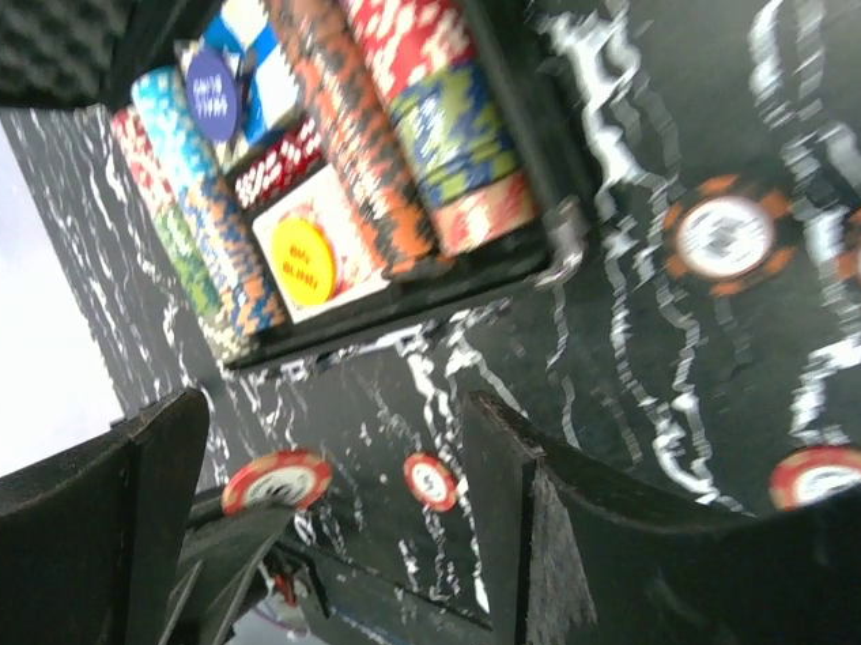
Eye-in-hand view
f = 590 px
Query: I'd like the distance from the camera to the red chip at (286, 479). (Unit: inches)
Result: It's roughly 8.3 inches from the lens.
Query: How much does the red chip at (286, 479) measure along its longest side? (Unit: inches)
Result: Approximately 1.6 inches.
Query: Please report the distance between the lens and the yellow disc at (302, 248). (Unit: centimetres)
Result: 30.8 centimetres.
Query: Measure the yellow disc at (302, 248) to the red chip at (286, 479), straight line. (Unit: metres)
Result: Straight line: 0.137 metres.
